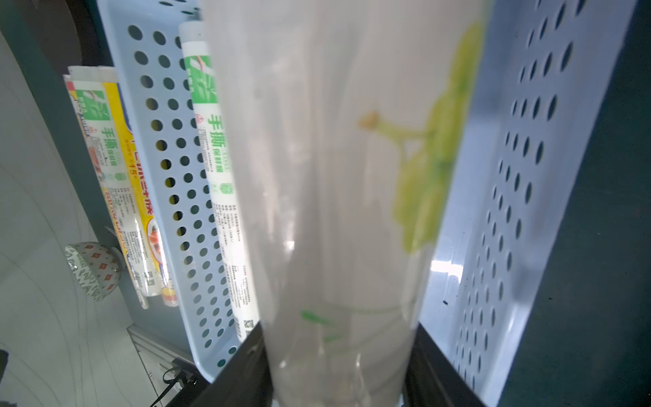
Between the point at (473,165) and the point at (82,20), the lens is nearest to the point at (473,165).
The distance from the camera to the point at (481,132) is 15 cm.
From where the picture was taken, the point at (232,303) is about 24 cm away.
